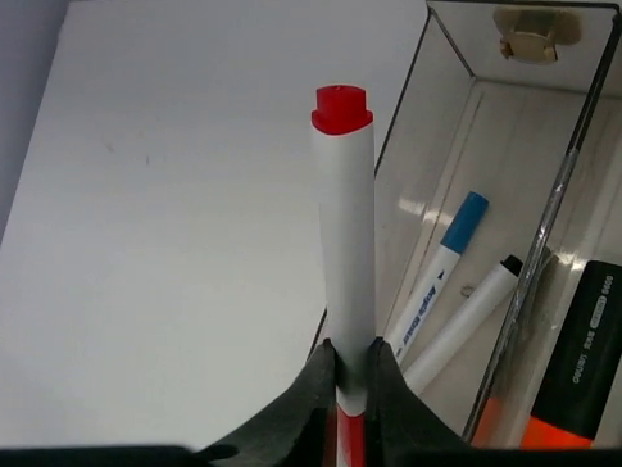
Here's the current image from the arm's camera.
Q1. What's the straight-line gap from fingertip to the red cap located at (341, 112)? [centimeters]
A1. 7.7 cm, roughly.

